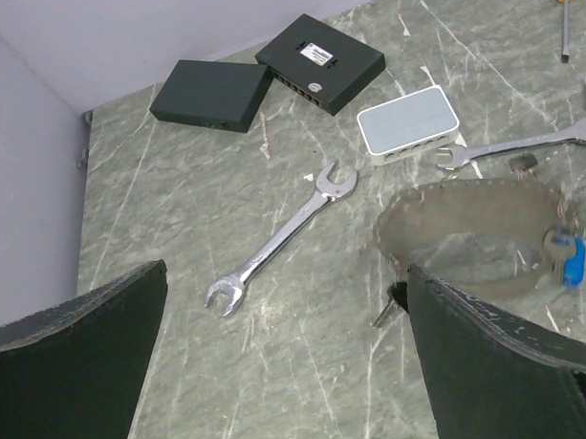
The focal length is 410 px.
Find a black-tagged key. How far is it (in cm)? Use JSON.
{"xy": [391, 303], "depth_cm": 40.5}
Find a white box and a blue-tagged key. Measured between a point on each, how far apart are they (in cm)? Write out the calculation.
White box: pixel (404, 119), depth ≈ 47.4 cm
Blue-tagged key: pixel (574, 261), depth ≈ 33.8 cm
Gap in the image plane ≈ 18.5 cm
Depth gap = 47.4 - 33.8 = 13.6 cm
Distance = √(gap in the image plane² + depth gap²) = √(18.5² + 13.6²) = 23.0 cm
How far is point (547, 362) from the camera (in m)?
0.065
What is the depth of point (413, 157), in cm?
47.3
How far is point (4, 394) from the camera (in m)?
0.068
